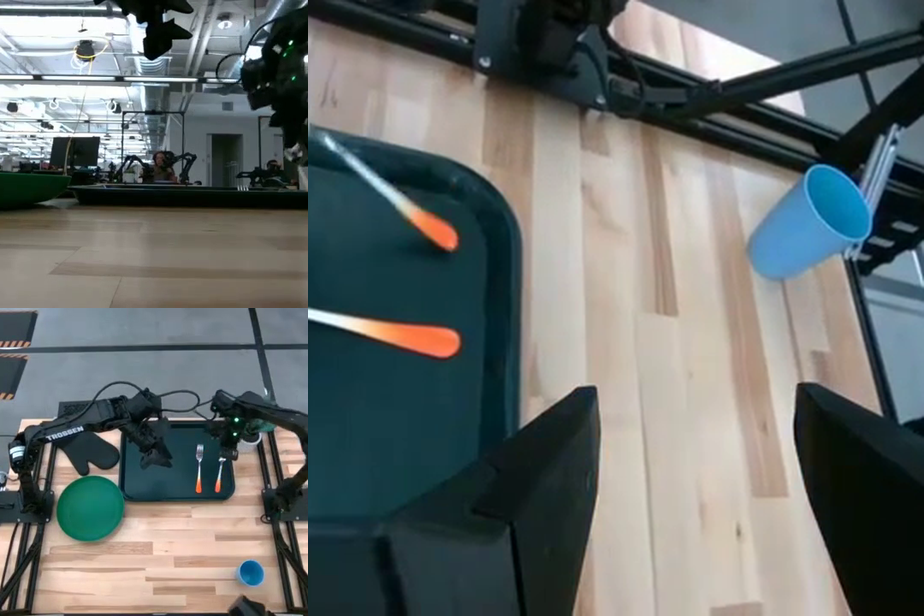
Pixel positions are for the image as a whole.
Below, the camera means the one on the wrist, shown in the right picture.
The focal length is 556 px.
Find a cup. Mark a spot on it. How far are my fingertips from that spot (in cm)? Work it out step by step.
Where the fingertips would meet: at (696, 411), depth ≈ 11.0 cm
Cup: at (808, 223), depth ≈ 49.1 cm
Forward = object depth − fingertip depth = 49.1 − 11.0 = 38.1 cm
Right of the fingertips ≈ 13.5 cm
Down from the fingertips ≈ -10.0 cm
Straight-line distance = √(forward² + right² + down²) = √(38.1² + 13.5² + (-10.0)²) = 41.6 cm
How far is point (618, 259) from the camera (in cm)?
48.7
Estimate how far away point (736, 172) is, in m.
0.619
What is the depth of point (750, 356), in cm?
50.9
